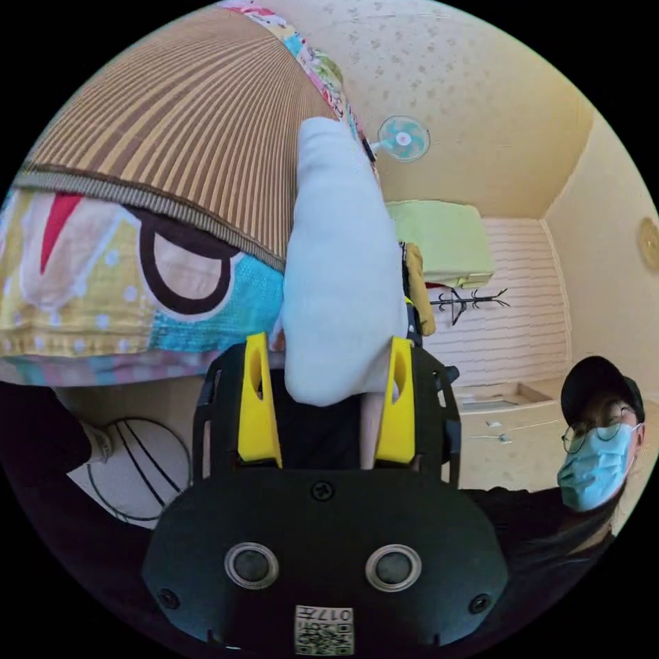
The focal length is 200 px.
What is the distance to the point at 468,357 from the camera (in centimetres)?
267.4

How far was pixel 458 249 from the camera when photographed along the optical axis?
2327mm

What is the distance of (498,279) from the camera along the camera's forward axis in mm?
2487

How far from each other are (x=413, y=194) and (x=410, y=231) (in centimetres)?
62.2

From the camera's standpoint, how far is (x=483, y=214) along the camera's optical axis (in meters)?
2.448

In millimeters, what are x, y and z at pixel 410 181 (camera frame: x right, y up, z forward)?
(1098, 2036, 2119)

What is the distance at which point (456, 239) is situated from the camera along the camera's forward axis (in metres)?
2.331

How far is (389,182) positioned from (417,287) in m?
2.127

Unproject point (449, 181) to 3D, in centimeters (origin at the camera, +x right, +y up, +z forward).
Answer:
(166.4, 209.1, 198.1)

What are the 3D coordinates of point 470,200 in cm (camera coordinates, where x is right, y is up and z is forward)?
(220.4, 207.1, 223.4)

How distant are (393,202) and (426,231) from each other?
68.0 centimetres

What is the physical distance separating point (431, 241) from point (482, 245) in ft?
2.886

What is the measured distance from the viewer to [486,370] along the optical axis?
2.513 meters

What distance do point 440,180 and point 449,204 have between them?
50.6cm

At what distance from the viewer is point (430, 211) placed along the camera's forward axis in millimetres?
2404

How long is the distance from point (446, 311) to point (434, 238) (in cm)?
112.8

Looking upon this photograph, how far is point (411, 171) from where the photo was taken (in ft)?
6.363

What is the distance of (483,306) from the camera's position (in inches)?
101.80
